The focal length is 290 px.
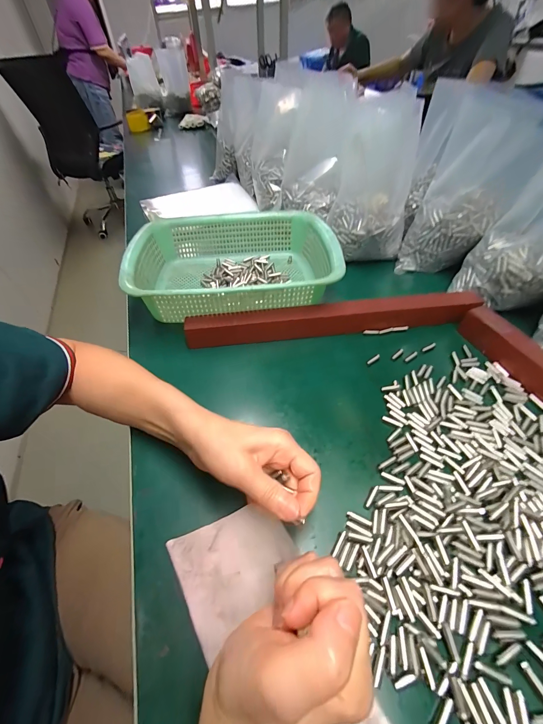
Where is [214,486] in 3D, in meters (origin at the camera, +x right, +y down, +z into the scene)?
(-0.055, 0.115, 0.275)

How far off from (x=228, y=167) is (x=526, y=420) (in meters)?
0.837

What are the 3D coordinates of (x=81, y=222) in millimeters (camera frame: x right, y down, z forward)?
(-1510, -1113, 2175)

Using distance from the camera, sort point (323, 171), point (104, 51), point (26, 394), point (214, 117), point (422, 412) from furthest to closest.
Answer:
point (104, 51) > point (214, 117) > point (323, 171) > point (422, 412) > point (26, 394)

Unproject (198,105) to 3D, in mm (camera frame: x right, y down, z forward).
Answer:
(-339, -1181, 1270)

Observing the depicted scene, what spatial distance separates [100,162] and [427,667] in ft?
8.556

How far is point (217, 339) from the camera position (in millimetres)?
386

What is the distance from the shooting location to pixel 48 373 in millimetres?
268

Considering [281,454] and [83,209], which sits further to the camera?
[83,209]

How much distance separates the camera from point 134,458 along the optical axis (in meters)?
0.285

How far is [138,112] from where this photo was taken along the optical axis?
3.804 ft

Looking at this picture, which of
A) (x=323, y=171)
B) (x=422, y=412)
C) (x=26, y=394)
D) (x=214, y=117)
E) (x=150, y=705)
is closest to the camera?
(x=150, y=705)

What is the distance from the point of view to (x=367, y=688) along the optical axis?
0.460 feet

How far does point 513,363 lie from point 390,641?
1.047 ft

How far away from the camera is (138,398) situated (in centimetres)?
26.8

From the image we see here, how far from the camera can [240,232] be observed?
509mm

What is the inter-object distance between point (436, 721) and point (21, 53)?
8.350 ft

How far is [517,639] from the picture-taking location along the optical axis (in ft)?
0.714

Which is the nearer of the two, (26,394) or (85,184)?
(26,394)

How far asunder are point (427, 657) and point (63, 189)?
2.547 meters

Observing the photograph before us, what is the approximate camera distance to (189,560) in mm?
241

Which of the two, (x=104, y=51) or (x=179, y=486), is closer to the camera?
(x=179, y=486)

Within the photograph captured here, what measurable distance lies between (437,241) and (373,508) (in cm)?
41.1
